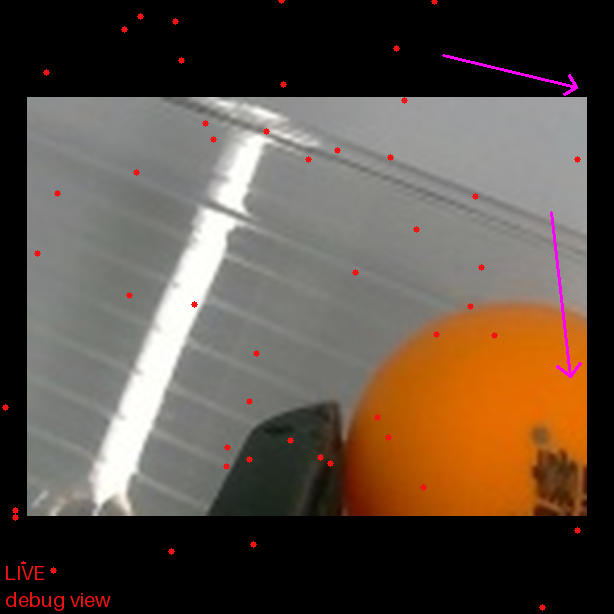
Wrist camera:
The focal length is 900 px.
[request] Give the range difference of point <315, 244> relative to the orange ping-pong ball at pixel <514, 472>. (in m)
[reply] 0.129
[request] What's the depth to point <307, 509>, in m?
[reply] 0.079
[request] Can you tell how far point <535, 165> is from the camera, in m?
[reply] 0.196
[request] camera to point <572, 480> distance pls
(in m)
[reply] 0.074
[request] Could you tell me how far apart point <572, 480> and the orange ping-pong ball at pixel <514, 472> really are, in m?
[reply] 0.005
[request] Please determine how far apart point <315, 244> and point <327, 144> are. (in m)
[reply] 0.022
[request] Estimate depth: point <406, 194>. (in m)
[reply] 0.201
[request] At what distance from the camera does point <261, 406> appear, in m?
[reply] 0.201
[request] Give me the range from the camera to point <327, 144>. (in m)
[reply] 0.206
